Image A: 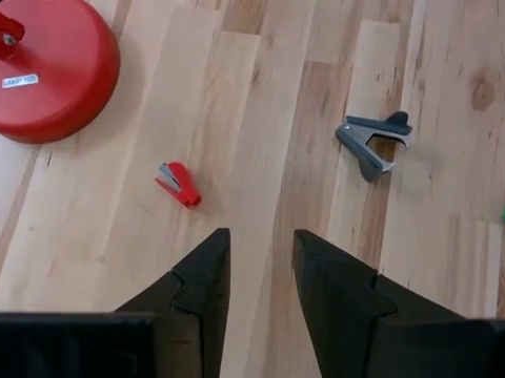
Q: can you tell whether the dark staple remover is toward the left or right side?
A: Right
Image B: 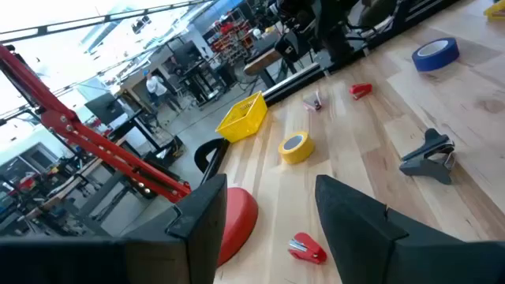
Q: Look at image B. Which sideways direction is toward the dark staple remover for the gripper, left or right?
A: Right
